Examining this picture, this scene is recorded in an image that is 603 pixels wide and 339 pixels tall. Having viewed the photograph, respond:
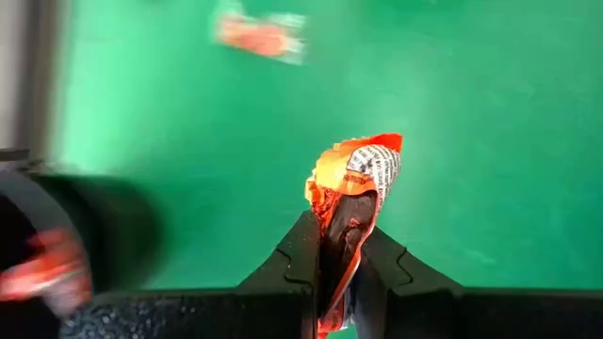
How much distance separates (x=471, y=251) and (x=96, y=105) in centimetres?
35.5

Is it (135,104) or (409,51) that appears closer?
(409,51)

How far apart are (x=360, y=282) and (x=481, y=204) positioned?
0.704ft

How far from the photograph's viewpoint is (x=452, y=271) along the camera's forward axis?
25.7 centimetres

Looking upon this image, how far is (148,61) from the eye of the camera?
0.270 m

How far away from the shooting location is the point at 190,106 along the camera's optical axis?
0.268 meters

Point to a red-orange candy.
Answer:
(357,184)

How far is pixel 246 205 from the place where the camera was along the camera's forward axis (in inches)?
10.58

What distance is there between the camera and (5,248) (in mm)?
242

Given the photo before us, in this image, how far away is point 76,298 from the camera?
23.0 centimetres

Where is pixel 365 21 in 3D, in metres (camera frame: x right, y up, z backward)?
(0.051, 0.126, -0.253)

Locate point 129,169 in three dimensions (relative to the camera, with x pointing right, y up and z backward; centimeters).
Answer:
(-15.9, 0.2, -27.6)

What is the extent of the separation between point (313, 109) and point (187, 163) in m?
0.121

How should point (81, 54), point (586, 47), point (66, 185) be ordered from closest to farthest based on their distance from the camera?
point (66, 185) → point (586, 47) → point (81, 54)

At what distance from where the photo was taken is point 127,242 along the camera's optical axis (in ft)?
0.727

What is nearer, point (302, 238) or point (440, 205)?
point (302, 238)

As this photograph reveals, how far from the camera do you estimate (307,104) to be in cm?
26.0

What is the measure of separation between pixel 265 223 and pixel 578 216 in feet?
0.852
